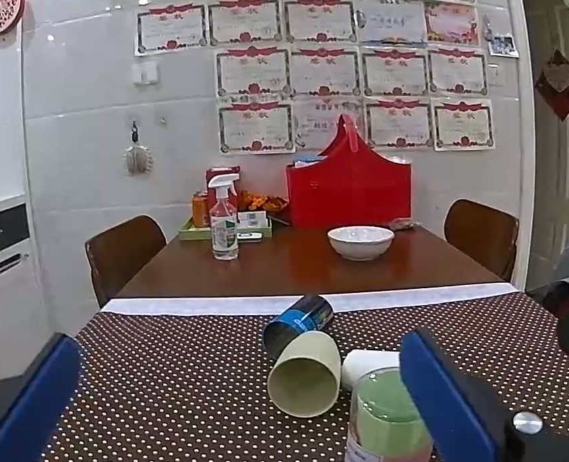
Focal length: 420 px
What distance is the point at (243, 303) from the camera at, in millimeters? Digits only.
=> 779
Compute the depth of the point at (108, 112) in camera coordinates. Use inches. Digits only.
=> 57.9
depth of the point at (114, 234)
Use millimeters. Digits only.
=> 1100
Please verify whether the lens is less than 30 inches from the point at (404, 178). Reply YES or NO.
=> NO.
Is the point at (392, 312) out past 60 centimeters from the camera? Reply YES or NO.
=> YES.
